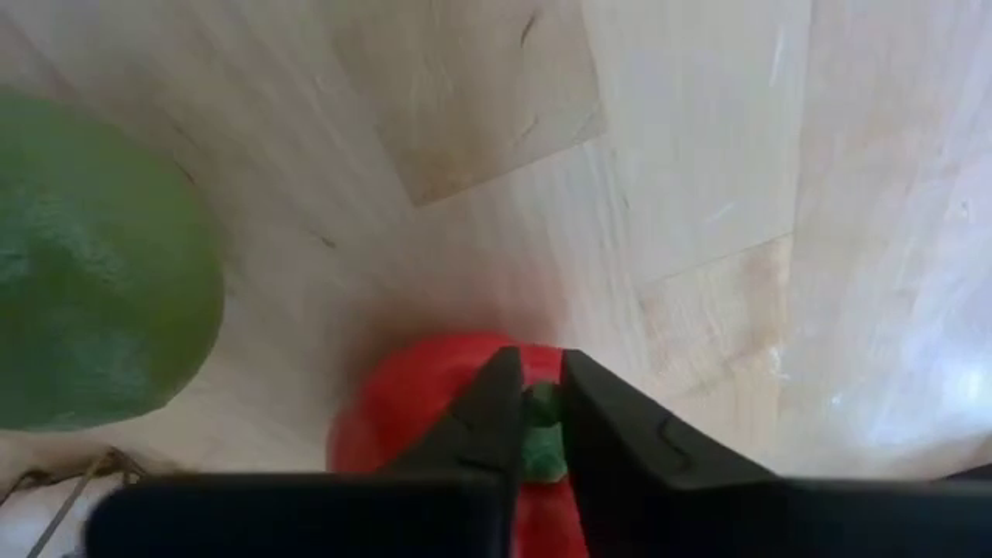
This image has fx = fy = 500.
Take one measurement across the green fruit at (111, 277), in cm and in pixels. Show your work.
True size ≈ 5.2 cm
Edges: (111, 127), (111, 420)
Size in pixels = 420 − 127 = 293 px
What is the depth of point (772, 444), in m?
0.228
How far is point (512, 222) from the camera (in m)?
0.127
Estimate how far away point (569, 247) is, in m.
0.135
